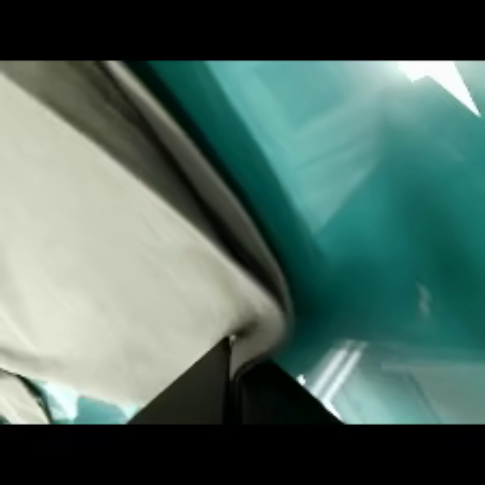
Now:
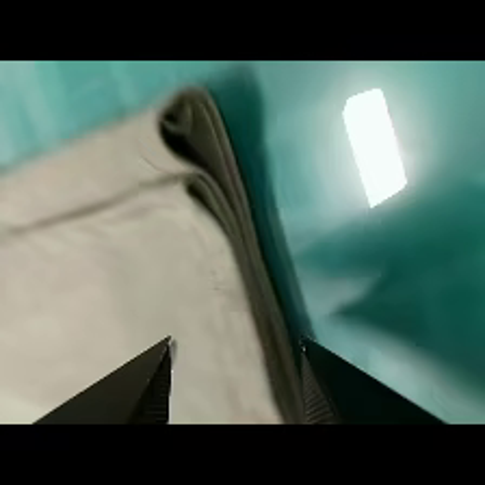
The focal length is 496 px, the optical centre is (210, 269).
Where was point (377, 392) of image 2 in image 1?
on the gripper
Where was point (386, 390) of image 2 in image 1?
on the gripper
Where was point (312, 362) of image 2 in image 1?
on the gripper
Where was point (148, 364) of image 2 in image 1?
on the gripper
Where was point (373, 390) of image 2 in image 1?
on the gripper
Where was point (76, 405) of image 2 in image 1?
on the gripper
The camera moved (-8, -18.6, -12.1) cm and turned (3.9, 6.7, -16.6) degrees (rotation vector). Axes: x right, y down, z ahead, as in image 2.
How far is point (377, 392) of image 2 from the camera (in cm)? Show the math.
Match in image 1: it moves with the camera, so can't triangulate
Depth by eye ≈ 11.9 cm
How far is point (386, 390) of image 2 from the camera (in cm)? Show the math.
Match in image 1: it moves with the camera, so can't triangulate
Depth by eye ≈ 12.1 cm
